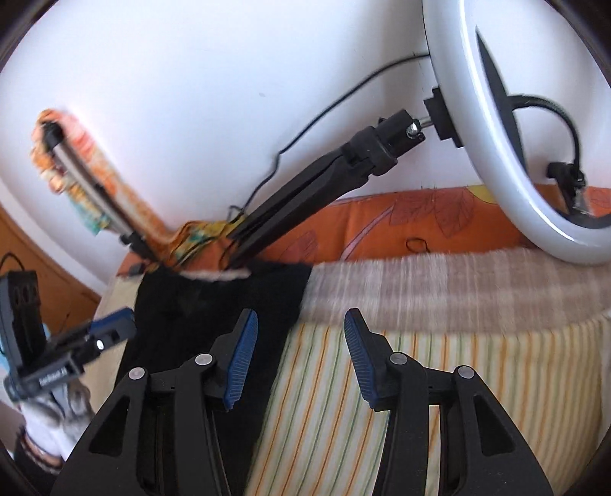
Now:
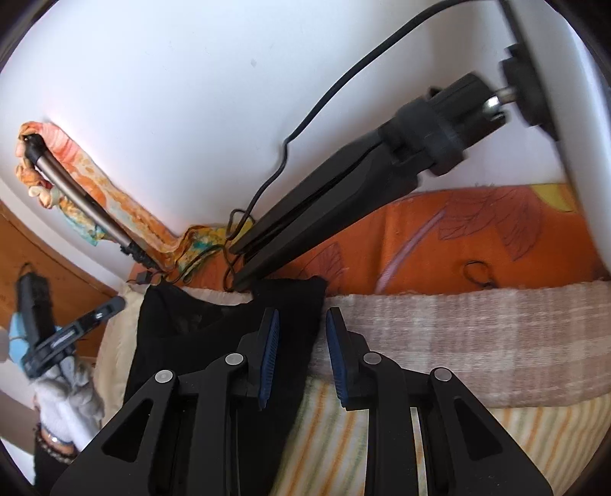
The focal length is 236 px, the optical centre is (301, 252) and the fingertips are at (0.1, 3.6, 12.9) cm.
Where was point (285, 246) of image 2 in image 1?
[271, 228]
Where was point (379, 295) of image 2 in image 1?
[342, 261]
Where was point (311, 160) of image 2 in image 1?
[297, 167]
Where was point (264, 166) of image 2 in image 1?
[259, 170]
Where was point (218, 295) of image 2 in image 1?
[214, 275]
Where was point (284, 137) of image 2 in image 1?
[278, 150]
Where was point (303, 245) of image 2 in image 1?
[288, 223]
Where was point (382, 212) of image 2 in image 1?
[346, 208]
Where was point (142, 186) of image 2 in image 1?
[150, 182]
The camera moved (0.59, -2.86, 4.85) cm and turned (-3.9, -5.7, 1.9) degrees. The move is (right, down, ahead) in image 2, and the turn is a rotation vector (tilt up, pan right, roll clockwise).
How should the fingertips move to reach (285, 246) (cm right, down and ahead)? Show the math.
Match in image 1: (271, 228)
Lens distortion: small
Without the rotation = (271, 228) rotated by (3.9, 5.7, -1.9) degrees = (293, 212)
Shift in y = 212 - 246 = -34 px
Pixels from centre = 212 - 252 = -40 px
Depth = (focal length × move down - pixels from centre × move ahead) / shift = (236 × (-2.86) - (-40) × 4.85) / (-34) = (-674.96 - (-194)) / (-34) = -480.96 / (-34) = 14.1 cm
Right of the camera = (x - centre x) × depth / focal length = (285 - 301) × 14.1 / 236 = -1.0 cm
Down from the camera = (y - centre y) × depth / focal length = (246 - 252) × 14.1 / 236 = -0.4 cm
Offset = (right, down, depth) - fingertips = (-1.0, -0.4, 14.1) - (0.1, 3.6, 12.9) = (-1.1, -4.0, 1.2) cm
Would the fingertips close on that exact spot? no
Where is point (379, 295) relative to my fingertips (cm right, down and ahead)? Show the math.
Match in image 1: (342, 261)
Lens distortion: small
Without the rotation = (342, 261) rotated by (3.9, 5.7, -1.9) degrees = (367, 243)
Shift in y = 243 - 295 = -52 px
Pixels from centre = 243 - 252 = -9 px
Depth = (focal length × move down - pixels from centre × move ahead) / shift = (236 × (-2.86) - (-9) × 4.85) / (-52) = (-674.96 - (-43.65)) / (-52) = -631.31 / (-52) = 12.1 cm
Right of the camera ≈ 4.2 cm
Down from the camera ≈ 2.4 cm
Offset = (right, down, depth) - fingertips = (4.2, 2.4, 12.1) - (0.1, 3.6, 12.9) = (4.1, -1.2, -0.8) cm
Would the fingertips close on that exact spot? maybe
